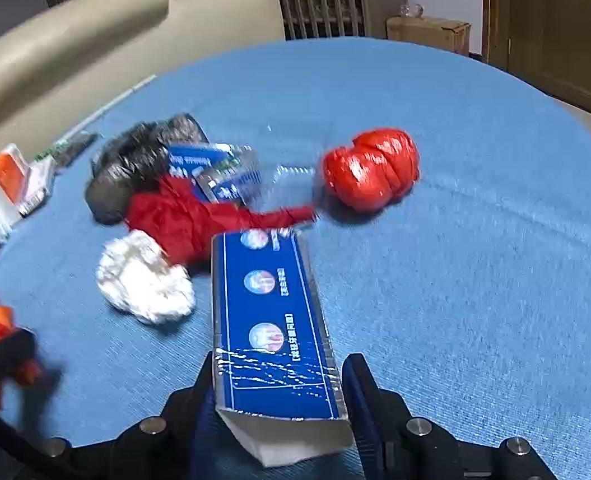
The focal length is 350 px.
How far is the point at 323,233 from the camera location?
22.8 cm

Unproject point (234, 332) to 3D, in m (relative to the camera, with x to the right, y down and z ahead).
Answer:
(-0.019, 0.029, 0.105)

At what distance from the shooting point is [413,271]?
196 millimetres

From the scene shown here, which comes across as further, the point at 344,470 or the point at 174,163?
the point at 174,163

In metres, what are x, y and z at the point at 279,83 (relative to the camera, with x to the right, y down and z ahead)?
(-0.020, -0.223, 0.452)

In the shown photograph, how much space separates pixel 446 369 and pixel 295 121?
0.287 meters

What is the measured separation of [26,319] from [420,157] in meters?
0.359

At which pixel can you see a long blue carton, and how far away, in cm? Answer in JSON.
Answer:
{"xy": [273, 323], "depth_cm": 10.7}

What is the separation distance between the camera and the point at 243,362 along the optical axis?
9.7 centimetres

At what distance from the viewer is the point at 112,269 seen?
18.2 centimetres

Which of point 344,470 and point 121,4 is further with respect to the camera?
point 121,4

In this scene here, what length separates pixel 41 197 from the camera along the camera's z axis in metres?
0.330

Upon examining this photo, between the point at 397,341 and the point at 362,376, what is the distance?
0.252ft

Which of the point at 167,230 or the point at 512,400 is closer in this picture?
the point at 512,400

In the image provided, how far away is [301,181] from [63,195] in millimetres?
290

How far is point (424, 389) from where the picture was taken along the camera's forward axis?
0.145 m

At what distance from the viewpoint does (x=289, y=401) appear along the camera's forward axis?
3.48 inches

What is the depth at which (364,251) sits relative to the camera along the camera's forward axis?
0.212 m
